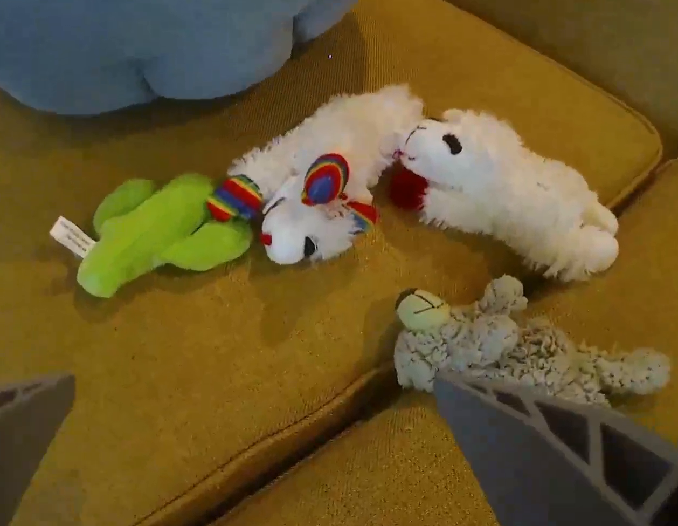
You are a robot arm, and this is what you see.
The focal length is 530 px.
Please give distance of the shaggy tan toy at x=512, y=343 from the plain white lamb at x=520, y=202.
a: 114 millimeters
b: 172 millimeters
a: 114 millimeters
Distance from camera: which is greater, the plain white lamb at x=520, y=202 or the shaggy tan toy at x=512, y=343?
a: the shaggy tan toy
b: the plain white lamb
b: the plain white lamb
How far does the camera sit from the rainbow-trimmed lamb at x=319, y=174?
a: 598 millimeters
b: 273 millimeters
b: 273 millimeters
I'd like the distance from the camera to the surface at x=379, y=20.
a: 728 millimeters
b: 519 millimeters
b: 519 millimeters
